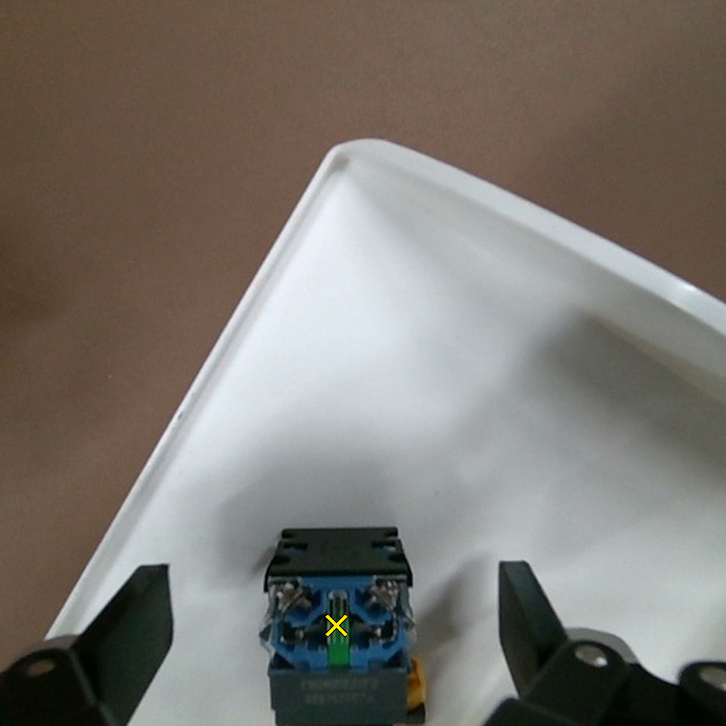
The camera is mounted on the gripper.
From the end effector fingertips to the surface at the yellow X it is 2.4 cm.
